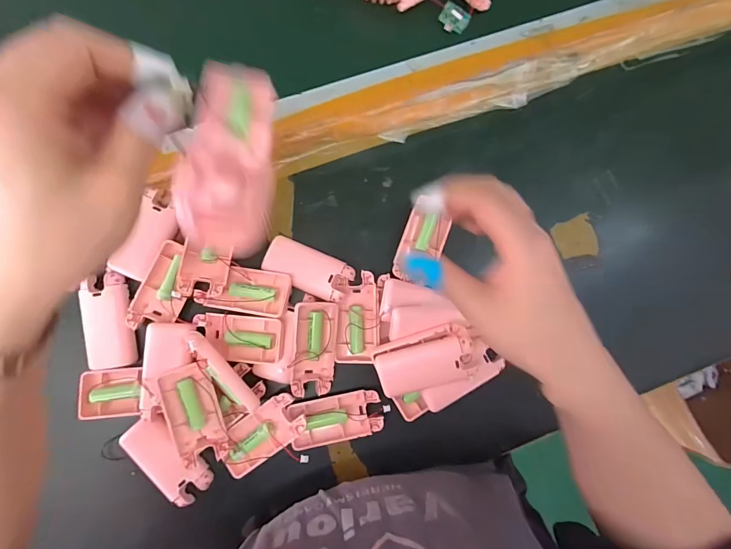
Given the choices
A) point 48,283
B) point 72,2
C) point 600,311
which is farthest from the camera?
point 600,311

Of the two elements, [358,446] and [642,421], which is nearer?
[642,421]

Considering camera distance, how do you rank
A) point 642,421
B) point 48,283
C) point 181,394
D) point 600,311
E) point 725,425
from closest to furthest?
1. point 48,283
2. point 642,421
3. point 181,394
4. point 600,311
5. point 725,425

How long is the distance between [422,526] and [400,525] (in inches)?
0.66

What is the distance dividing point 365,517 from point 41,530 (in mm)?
380

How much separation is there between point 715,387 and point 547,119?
3.503 ft

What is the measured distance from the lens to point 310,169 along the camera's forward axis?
0.406 m

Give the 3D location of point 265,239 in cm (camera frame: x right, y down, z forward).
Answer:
(-10.8, -3.8, 39.0)

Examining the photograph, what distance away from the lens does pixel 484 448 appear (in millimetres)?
396

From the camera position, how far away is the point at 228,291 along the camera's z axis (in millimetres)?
368

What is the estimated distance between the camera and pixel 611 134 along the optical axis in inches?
16.77

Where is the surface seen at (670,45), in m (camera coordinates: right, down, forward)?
(0.368, -0.276, 0.437)

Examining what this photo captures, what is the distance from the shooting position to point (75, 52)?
5.60 inches

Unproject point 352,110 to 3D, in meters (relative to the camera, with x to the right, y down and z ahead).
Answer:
(-0.014, -0.177, 0.393)

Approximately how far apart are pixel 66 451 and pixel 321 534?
349 millimetres

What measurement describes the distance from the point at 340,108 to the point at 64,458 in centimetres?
51.0

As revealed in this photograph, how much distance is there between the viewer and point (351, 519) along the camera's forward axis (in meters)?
0.281

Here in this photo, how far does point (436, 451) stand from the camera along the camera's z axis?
41.1 centimetres

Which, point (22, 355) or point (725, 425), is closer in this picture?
point (22, 355)

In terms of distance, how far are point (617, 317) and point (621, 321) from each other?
0.011 meters

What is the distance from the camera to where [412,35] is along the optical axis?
0.425 m

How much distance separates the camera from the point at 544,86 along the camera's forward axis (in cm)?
43.1

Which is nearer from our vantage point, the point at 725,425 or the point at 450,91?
the point at 450,91
